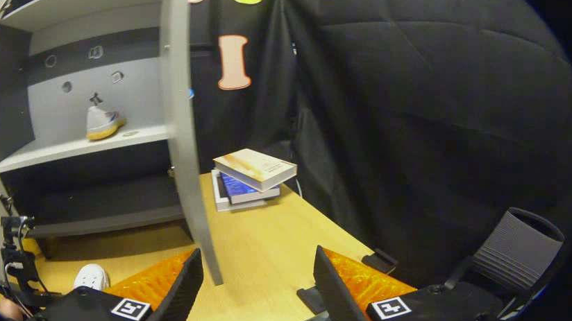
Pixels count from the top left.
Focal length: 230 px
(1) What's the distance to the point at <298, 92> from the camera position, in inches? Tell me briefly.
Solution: Somewhere near 43.1 inches.
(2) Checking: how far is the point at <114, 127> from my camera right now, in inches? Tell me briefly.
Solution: 13.4 inches.
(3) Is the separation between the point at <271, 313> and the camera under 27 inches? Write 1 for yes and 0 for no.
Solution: 1
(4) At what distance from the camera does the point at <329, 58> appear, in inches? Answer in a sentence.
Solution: The camera is 32.2 inches from the point at <329, 58>.
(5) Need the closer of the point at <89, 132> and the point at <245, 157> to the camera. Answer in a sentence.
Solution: It's the point at <89, 132>.
